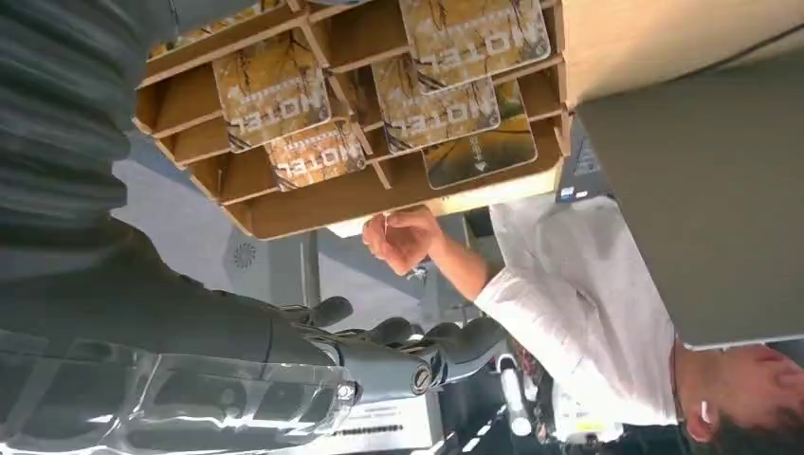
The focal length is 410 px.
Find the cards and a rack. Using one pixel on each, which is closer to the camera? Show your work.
Cards: pixel (271, 91), depth ≈ 19.2 cm
Rack: pixel (322, 204), depth ≈ 25.7 cm
Comparison: 19.2 < 25.7
Closer: cards
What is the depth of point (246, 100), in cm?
19.5
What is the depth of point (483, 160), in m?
0.210
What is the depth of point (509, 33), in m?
0.172
